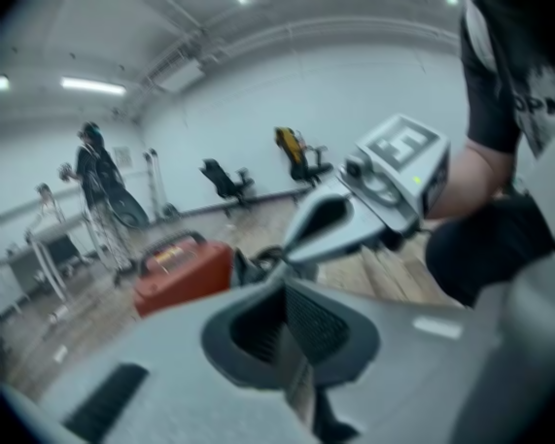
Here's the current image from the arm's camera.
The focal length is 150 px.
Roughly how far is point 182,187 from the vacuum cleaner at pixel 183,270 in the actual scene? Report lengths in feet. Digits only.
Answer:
13.0
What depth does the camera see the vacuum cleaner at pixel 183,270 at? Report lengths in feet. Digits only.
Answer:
0.6
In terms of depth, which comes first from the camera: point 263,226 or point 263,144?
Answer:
point 263,226
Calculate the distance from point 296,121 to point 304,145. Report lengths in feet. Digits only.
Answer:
3.0
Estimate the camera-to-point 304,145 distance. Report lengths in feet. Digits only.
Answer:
5.7
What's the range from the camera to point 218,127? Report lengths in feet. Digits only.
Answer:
8.4
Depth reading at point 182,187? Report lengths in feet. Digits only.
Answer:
10.9
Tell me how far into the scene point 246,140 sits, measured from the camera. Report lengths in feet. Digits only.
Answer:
8.4
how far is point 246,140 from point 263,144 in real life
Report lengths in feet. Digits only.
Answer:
1.2
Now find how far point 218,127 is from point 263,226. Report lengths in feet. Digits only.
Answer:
8.0
